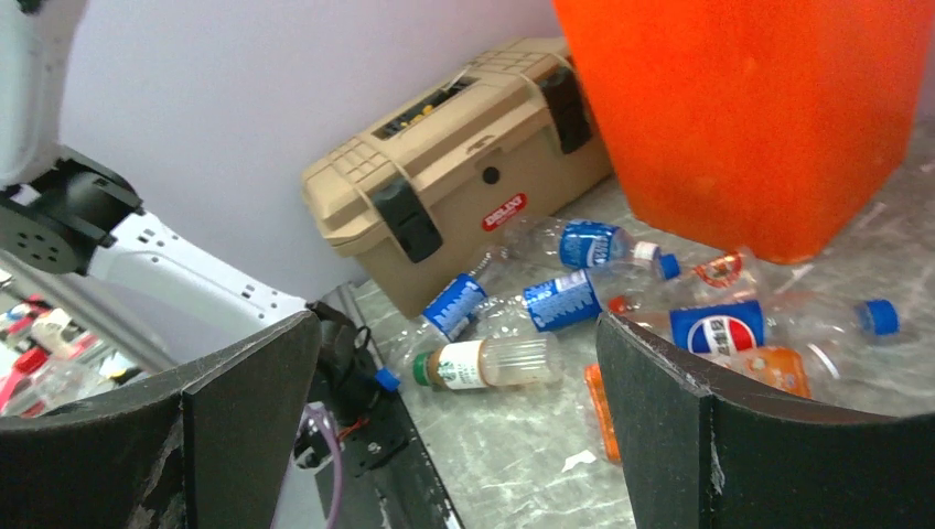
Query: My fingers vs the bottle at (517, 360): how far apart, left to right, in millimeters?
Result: right: 48
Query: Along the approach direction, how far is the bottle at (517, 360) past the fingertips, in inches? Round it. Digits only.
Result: 6
